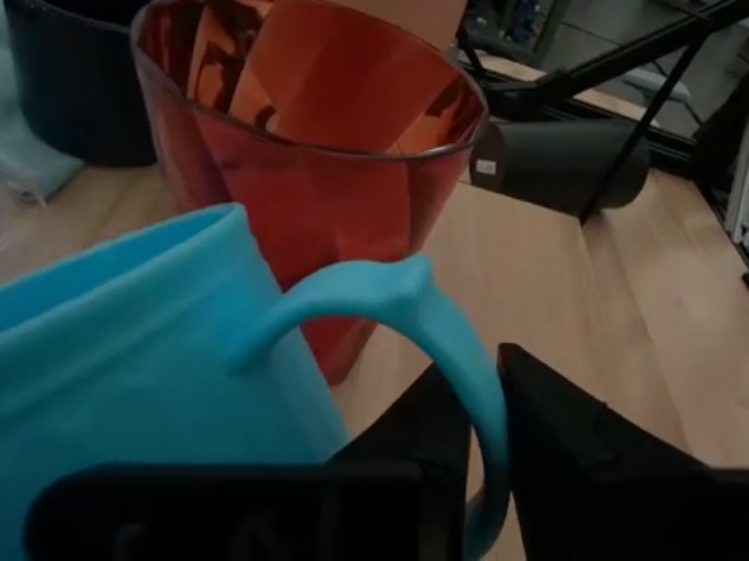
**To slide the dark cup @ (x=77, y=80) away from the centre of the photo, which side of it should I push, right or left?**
Right

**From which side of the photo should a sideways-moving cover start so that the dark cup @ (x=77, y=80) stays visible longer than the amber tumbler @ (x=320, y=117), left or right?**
Right

